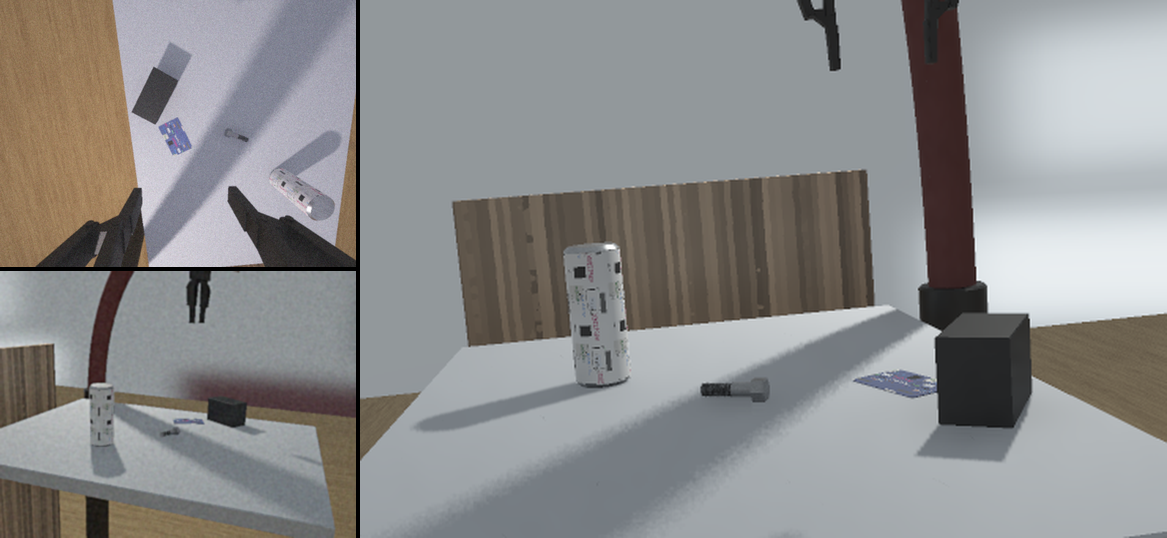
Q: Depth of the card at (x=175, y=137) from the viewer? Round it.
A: Approximately 16 inches.
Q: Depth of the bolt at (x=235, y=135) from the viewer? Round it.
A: Approximately 16 inches.
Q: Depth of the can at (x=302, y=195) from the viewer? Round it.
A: Approximately 13 inches.
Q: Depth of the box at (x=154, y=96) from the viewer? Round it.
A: Approximately 13 inches.
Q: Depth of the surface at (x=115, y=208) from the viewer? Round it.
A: Approximately 59 inches.
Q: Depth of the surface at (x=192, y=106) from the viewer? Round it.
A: Approximately 16 inches.
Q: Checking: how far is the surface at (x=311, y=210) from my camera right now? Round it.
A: Approximately 12 inches.
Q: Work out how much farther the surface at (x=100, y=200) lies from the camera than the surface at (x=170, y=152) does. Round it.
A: Approximately 42 inches.
